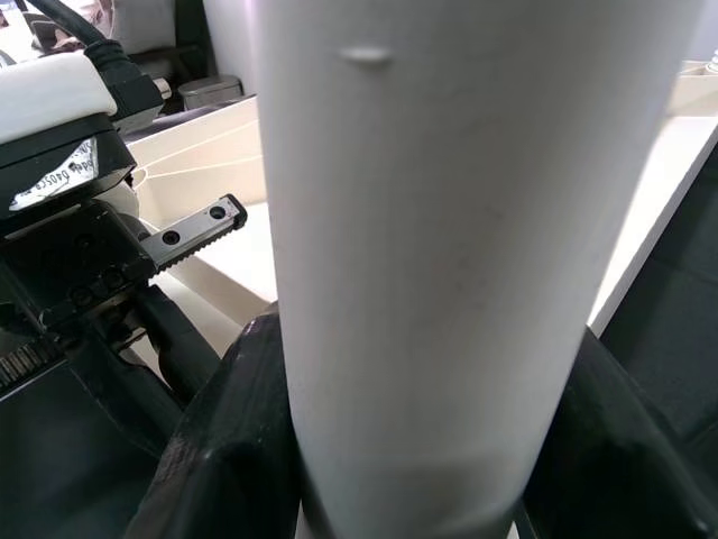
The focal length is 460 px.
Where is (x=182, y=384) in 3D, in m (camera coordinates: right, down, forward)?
(-0.054, 0.037, 0.138)

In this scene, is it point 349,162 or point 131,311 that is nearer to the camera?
point 349,162

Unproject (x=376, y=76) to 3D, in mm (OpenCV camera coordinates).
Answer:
(2, -19, 47)

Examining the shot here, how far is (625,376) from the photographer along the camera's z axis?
61mm

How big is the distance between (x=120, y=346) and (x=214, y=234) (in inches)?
1.75

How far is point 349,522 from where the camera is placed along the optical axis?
0.061 metres

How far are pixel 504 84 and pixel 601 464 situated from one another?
4.6 cm

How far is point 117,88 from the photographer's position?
112mm

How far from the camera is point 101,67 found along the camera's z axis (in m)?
0.111

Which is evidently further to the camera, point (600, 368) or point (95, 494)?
point (95, 494)

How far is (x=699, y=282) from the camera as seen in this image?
0.799 feet

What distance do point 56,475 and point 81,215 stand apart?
0.303 feet

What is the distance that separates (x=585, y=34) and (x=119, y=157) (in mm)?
102

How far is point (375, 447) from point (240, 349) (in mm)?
24

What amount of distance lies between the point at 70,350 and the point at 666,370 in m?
0.227

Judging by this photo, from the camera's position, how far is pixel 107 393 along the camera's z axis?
128mm

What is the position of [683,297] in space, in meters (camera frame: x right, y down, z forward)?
(0.167, 0.018, 0.234)

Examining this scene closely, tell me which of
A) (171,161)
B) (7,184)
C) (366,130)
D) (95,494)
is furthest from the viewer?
(171,161)

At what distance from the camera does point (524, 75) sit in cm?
4.6

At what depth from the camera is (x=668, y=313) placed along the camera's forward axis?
0.736 feet

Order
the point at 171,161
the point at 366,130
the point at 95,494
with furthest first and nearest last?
the point at 171,161
the point at 95,494
the point at 366,130

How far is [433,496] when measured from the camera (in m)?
0.058

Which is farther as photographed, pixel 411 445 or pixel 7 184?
pixel 7 184
